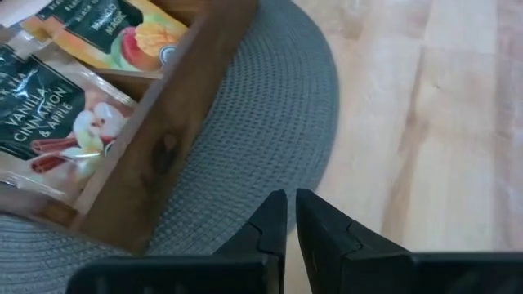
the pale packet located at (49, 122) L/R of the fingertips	Left.
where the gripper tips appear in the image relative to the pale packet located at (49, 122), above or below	Below.
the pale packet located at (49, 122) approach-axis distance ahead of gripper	24mm.
